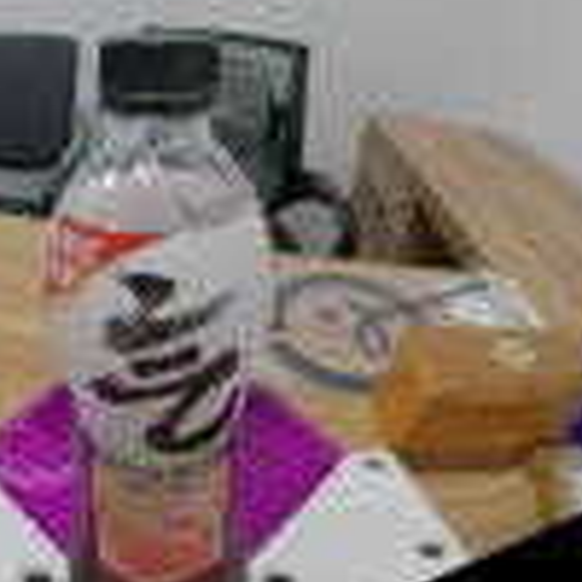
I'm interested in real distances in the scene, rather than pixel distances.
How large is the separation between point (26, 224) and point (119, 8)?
1.12 m

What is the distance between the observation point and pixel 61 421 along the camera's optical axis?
113 millimetres

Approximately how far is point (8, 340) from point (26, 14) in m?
1.40

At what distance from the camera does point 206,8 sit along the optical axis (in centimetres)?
132.2

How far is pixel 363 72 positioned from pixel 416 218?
31.02 inches

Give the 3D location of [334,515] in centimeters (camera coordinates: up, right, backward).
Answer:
(-4.2, 1.0, -8.9)

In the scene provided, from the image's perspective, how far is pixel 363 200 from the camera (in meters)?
1.22

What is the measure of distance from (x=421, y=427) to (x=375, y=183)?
90.2 cm

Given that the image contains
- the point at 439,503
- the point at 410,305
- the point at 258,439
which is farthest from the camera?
the point at 410,305

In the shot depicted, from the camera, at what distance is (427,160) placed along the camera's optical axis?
3.076 feet

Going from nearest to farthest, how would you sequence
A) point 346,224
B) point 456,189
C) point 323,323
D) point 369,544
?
1. point 369,544
2. point 323,323
3. point 456,189
4. point 346,224

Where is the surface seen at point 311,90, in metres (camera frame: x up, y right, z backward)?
(0.609, 0.080, -1.491)

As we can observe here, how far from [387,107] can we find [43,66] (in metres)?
1.05

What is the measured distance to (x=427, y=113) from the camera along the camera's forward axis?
61.72 inches

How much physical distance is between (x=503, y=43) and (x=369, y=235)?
2.518 ft

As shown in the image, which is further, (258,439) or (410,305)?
(410,305)

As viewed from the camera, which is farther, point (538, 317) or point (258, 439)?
point (538, 317)

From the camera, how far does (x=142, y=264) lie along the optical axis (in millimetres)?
88

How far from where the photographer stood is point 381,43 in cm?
143.4

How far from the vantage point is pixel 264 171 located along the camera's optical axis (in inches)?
42.15

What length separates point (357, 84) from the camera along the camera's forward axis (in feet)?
4.91

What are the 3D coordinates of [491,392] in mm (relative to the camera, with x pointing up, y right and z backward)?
(-66, 125, -291)
